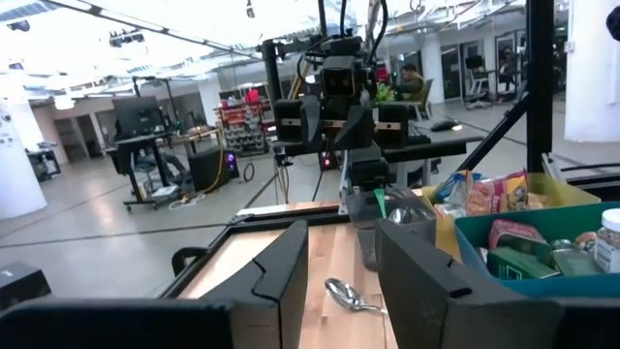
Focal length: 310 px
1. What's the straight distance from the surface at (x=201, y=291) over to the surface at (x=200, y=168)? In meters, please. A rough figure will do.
4.31 meters.
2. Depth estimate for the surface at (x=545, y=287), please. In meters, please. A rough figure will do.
0.34 meters.
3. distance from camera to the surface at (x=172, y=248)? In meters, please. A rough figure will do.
3.04 meters.
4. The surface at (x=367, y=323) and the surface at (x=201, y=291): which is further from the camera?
The surface at (x=201, y=291).
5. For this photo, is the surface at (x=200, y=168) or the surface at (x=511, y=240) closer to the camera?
The surface at (x=511, y=240).
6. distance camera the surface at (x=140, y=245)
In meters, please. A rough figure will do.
3.24 meters.
